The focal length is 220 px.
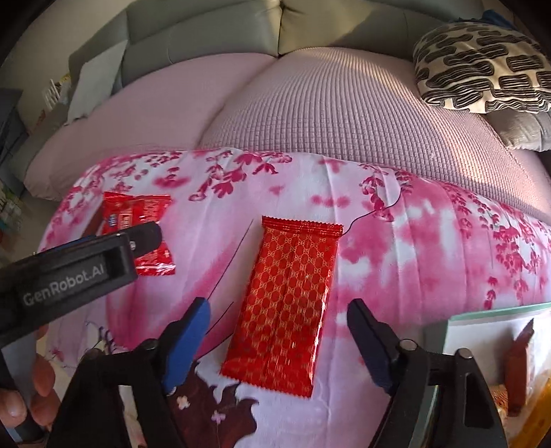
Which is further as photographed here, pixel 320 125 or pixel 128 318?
pixel 320 125

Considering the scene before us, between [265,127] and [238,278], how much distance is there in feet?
0.641

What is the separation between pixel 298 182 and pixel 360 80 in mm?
250

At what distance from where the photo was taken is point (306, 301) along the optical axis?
0.434 feet

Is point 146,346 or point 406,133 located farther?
point 406,133

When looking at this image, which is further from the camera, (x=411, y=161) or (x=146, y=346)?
(x=411, y=161)

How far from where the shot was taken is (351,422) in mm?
89

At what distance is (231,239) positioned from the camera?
0.170 m

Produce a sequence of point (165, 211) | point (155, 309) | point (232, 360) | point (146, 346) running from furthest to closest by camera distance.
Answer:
point (165, 211)
point (155, 309)
point (232, 360)
point (146, 346)

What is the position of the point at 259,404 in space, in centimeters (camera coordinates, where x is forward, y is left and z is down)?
(10.4, 1.1, 11.4)

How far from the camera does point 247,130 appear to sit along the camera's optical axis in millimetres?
268

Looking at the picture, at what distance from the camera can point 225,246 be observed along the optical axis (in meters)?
0.168

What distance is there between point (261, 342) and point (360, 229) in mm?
110

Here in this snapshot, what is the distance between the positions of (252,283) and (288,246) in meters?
0.035

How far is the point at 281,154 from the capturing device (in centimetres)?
22.5

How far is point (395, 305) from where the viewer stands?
12.8 cm

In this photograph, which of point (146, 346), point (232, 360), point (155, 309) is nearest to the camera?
point (146, 346)

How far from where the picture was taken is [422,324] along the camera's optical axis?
117 millimetres

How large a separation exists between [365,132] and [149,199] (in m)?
0.240

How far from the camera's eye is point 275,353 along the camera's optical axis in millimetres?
118

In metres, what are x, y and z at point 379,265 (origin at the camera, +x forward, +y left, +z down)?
(0.145, -0.076, 0.029)

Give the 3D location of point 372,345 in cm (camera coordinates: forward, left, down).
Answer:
(7.6, -4.1, 5.1)

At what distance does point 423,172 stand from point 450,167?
1.93 inches
